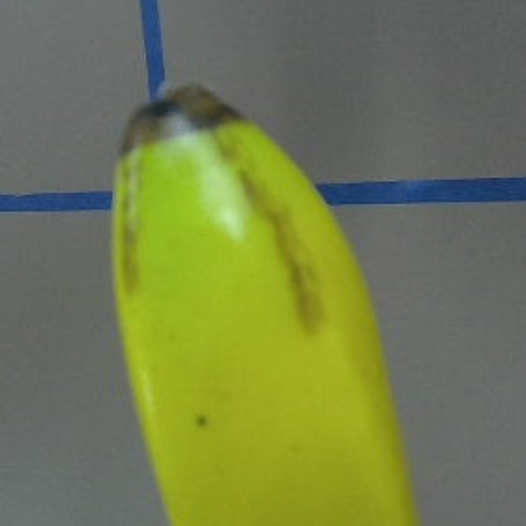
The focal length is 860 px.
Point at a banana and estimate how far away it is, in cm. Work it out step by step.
Location: (244, 306)
Edge pixels: (144, 436), (387, 382)
Size in the image = sqrt((387 - 144)^2 + (436 - 382)^2) = 249 px
Physical size ≈ 3.4 cm
Depth = focal length * physical size / size in the image = 860 * 3.4 / 249 = 11.7 cm
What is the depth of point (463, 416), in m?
0.382
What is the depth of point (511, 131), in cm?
35.4
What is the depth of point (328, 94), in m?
0.387
